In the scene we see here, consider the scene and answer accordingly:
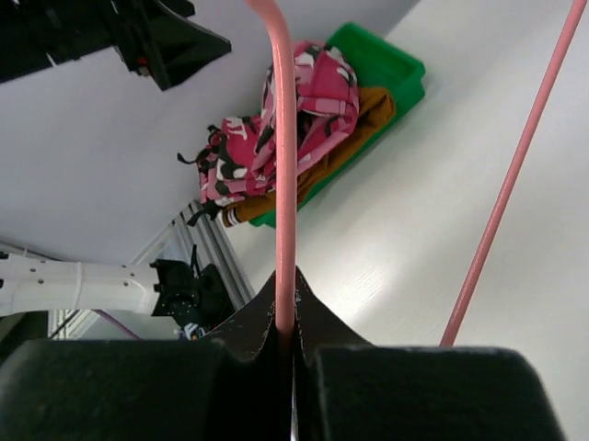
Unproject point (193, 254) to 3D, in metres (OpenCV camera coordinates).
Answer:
(-0.211, 0.066, 0.757)

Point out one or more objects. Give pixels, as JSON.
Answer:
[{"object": "hanger wire", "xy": [283, 184]}]

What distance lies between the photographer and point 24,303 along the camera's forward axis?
1.458ft

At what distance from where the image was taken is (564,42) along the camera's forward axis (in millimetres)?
481

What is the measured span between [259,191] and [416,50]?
0.38m

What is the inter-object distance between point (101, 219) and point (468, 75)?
762 mm

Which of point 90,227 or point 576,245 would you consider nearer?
point 576,245

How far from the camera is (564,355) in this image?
1.163 feet

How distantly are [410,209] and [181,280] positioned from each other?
0.37 m

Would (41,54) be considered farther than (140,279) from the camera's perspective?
No

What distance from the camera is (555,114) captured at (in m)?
0.45

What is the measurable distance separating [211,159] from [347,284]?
0.33 m

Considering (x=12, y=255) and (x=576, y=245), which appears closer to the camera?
(x=576, y=245)

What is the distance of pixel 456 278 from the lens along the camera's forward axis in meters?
0.44

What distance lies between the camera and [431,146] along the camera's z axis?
1.770ft

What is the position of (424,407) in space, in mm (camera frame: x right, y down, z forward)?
(11, 16, 31)

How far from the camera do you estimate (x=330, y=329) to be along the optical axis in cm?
8.6

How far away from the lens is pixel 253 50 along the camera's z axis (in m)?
0.70
